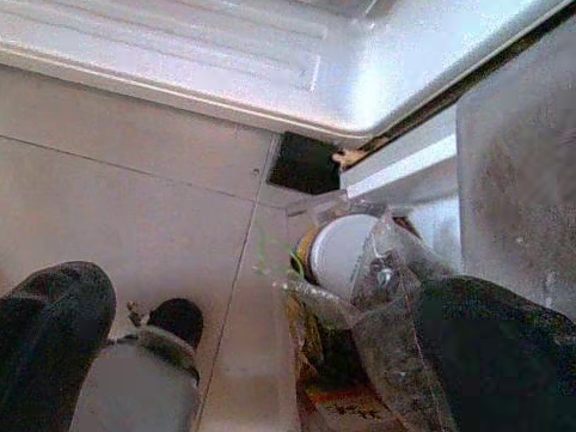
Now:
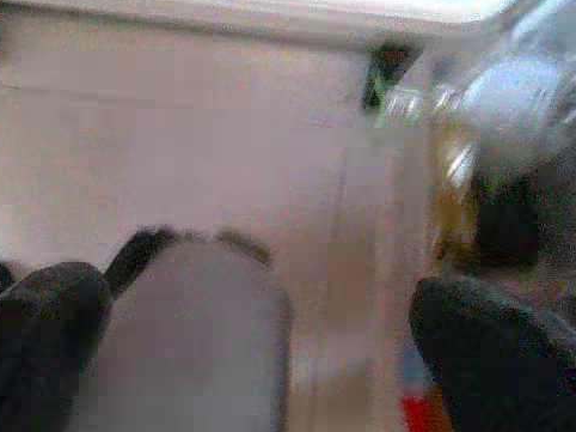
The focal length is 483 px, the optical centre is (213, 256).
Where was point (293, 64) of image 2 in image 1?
[213, 136]
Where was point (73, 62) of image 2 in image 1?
[22, 111]
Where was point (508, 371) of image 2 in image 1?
on the gripper
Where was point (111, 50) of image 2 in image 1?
[57, 105]
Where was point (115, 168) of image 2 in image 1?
[49, 208]
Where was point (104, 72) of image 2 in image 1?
[49, 123]
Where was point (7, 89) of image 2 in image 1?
out of view
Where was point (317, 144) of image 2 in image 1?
[225, 207]
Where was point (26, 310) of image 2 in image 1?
on the gripper
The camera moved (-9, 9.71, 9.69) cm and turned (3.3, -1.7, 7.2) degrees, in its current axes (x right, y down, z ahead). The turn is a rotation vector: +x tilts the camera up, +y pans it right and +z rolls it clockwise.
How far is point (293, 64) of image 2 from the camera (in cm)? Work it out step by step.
In image 1: (213, 136)
Lens distortion: small
With the camera's turn undone = (213, 136) rotated by (-3.3, 1.7, -7.2) degrees = (214, 165)
Shift in y = 165 - 64 = 101 px
Pixels from centre = 165 - 256 = -91 px
Depth = (focal length × move down - pixels from centre × move ahead) / shift = (483 × 9.71 - (-91) × 9.69) / 101 = (4689.93 - (-881.79)) / 101 = 5571.72 / 101 = 55.2 cm
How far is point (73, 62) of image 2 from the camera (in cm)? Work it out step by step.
In image 1: (22, 111)
Lens distortion: small
With the camera's turn undone = (22, 111) rotated by (-3.3, 1.7, -7.2) degrees = (26, 166)
Shift in y = 166 - 62 = 104 px
Pixels from centre = 166 - 256 = -90 px
Depth = (focal length × move down - pixels from centre × move ahead) / shift = (483 × 9.71 - (-90) × 9.69) / 104 = (4689.93 - (-872.1)) / 104 = 5562.03 / 104 = 53.5 cm
